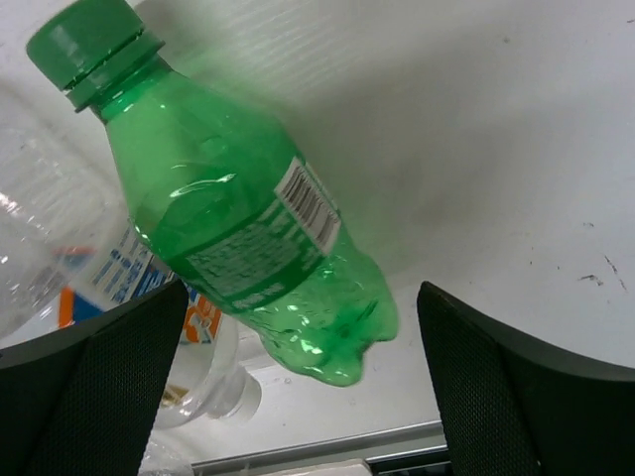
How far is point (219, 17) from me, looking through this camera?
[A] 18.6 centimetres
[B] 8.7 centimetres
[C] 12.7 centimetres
C
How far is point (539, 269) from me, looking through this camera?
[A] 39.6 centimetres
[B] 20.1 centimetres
B
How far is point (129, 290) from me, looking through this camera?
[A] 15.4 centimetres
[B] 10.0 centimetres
A
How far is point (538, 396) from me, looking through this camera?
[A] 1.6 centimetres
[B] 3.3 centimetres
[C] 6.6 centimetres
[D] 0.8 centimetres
C
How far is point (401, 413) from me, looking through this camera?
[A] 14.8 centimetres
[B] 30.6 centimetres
B
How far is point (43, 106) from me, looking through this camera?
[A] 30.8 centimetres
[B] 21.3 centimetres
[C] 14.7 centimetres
C
